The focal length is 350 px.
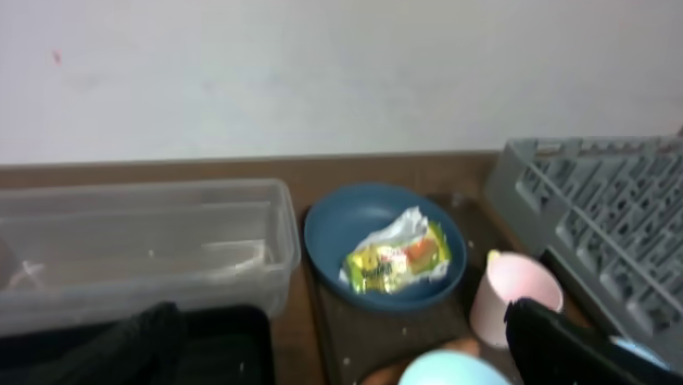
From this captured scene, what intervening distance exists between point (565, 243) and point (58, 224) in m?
0.612

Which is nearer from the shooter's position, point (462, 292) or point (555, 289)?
point (555, 289)

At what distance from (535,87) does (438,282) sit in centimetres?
46.1

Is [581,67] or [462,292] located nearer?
[462,292]

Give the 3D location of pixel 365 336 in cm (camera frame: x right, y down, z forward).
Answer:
(2.6, 15.6, 38.2)

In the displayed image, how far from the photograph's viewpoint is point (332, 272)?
0.438 meters

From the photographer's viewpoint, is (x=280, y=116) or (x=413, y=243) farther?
(x=280, y=116)

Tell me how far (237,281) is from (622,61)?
799 millimetres

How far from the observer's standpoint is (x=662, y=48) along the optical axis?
675 mm

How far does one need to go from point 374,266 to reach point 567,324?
1.136ft

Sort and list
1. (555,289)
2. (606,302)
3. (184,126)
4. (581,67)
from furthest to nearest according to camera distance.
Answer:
1. (581,67)
2. (184,126)
3. (606,302)
4. (555,289)

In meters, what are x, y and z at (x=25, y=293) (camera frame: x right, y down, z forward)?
(-0.246, 0.078, 0.272)

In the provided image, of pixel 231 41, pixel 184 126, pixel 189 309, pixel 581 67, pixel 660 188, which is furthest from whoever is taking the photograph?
pixel 581 67

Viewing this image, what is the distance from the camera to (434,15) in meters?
0.531

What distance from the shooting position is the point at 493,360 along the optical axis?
37.9 cm

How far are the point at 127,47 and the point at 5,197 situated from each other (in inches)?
9.06

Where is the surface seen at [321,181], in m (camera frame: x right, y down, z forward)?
(-0.033, -0.019, 0.588)

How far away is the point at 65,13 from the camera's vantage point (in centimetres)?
42.3

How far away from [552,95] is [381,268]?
53.0 centimetres

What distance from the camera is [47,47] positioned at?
0.440m

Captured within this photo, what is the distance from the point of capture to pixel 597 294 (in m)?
0.418

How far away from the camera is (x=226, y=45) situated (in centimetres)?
48.8

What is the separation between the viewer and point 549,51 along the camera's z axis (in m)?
0.618
